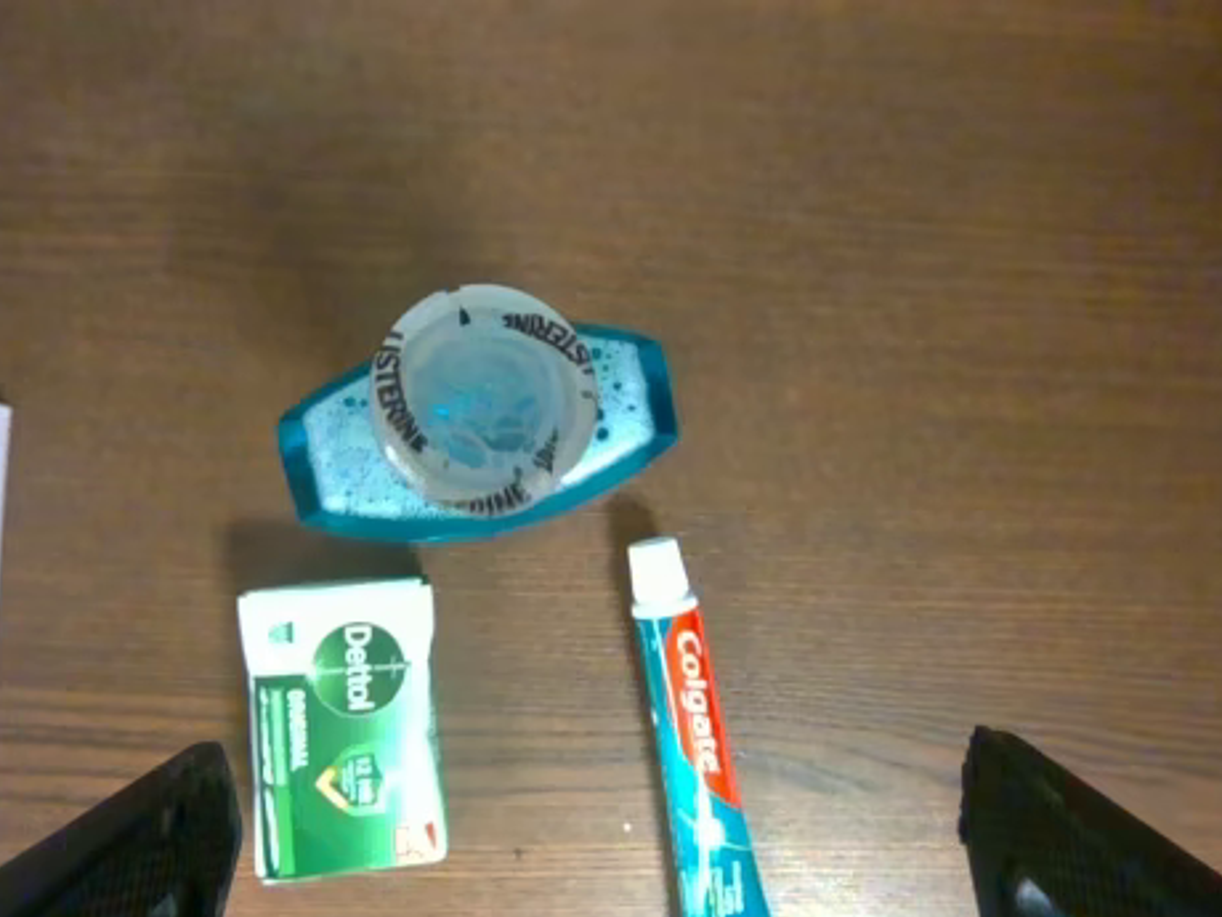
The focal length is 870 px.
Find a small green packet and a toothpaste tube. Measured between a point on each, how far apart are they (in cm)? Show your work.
Small green packet: pixel (338, 639), depth ≈ 25.9 cm
Toothpaste tube: pixel (702, 801), depth ≈ 28.0 cm
Offset across the image ≈ 12.6 cm
Depth offset = 28.0 - 25.9 = 2.1 cm
Distance = √(offset across the image² + depth offset²) = √(12.6² + 2.1²) = 12.8 cm
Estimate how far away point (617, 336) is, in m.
0.166
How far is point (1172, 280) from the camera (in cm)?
32.2
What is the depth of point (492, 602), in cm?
29.2
